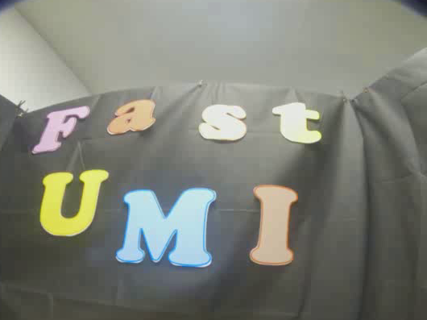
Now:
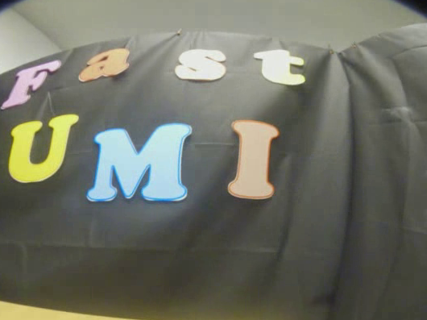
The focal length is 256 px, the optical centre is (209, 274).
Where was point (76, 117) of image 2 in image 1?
[105, 173]
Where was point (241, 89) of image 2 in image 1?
[261, 149]
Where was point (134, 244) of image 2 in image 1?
[160, 305]
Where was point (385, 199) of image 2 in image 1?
[399, 259]
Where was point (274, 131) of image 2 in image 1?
[293, 196]
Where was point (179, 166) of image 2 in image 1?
[204, 233]
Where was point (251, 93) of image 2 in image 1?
[271, 154]
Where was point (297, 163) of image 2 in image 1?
[315, 226]
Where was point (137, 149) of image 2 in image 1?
[164, 213]
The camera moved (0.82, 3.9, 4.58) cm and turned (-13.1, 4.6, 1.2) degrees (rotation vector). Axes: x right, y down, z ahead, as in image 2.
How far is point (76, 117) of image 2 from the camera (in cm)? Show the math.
Same point in image 1: (105, 173)
Lens distortion: too large to triangulate
Estimated depth ≈ 65.5 cm
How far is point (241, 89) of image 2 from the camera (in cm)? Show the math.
Same point in image 1: (261, 149)
Lens distortion: too large to triangulate
Estimated depth ≈ 64.4 cm
